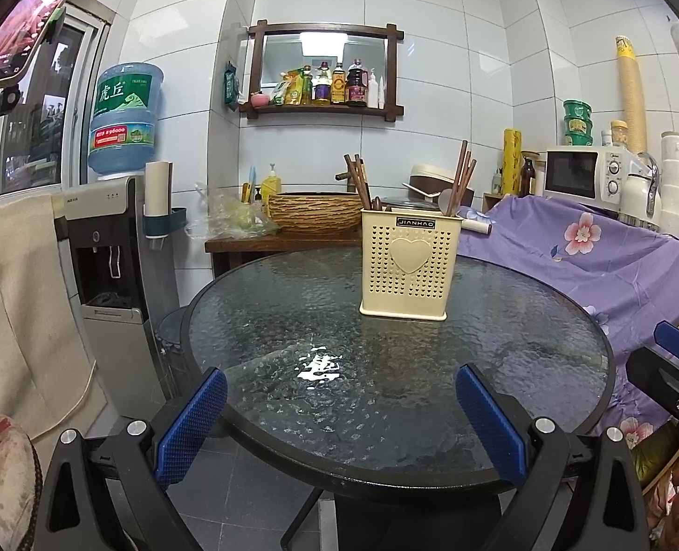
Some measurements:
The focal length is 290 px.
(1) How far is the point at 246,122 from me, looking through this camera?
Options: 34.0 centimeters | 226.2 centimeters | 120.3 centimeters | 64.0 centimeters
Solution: 120.3 centimeters
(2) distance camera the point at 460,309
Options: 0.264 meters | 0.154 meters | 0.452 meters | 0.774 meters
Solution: 0.452 meters
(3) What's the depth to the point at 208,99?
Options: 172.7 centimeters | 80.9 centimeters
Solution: 80.9 centimeters
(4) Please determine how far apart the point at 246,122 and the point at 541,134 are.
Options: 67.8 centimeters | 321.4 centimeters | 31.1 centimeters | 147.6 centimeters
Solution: 147.6 centimeters
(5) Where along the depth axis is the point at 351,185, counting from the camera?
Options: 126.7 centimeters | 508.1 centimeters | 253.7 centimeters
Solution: 126.7 centimeters
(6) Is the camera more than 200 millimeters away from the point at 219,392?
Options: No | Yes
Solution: No
